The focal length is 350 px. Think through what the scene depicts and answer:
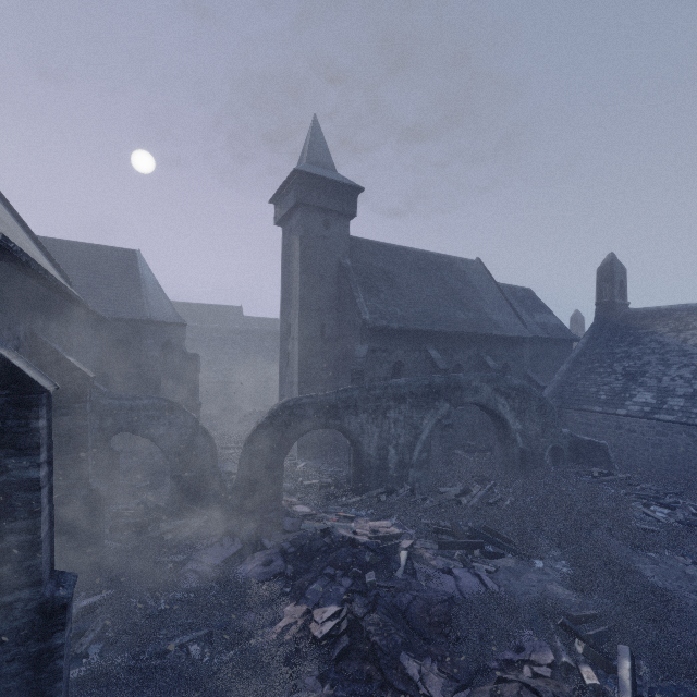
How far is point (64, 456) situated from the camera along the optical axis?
8117 millimetres

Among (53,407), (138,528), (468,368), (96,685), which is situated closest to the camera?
(96,685)

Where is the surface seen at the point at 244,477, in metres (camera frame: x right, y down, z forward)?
(-3.40, 4.22, 11.39)

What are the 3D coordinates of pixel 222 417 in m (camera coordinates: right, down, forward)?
(-10.41, 5.72, 28.83)

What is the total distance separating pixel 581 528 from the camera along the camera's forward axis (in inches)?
441

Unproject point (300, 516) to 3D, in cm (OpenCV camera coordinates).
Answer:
(-160, 556, 1152)

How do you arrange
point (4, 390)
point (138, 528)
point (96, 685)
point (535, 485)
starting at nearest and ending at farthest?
point (4, 390) → point (96, 685) → point (138, 528) → point (535, 485)

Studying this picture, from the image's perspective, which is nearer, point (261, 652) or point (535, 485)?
point (261, 652)

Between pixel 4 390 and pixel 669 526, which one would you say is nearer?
pixel 4 390

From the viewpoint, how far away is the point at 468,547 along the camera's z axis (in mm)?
9703

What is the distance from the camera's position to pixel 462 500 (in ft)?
40.4

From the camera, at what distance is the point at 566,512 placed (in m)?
12.2

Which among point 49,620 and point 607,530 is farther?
point 607,530

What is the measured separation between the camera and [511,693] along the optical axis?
508 cm

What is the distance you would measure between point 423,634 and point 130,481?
39.3 ft

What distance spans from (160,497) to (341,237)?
15.3m

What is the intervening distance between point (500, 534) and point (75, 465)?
1139cm

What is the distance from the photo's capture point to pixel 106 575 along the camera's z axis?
26.9ft

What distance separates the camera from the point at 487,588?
812 centimetres

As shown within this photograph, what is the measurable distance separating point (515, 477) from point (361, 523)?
312 inches

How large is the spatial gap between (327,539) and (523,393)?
38.7 feet

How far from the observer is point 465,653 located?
21.0 feet

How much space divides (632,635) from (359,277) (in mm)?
16983
